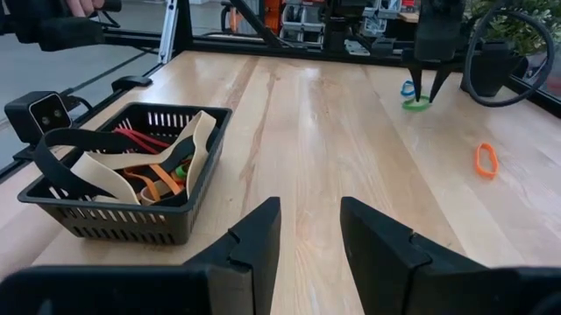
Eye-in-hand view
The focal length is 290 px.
(1) How far must I push the gripper forward so the fingertips line up with the small black slotted plastic bin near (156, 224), in cm? Number only.
Solution: 7.2
(2) Do we move right or left to line up with the small black slotted plastic bin?
Solution: left
(3) To point directly at the small black slotted plastic bin, which way does the arm need to shift in the wrist camera view, upward or downward?
Solution: down
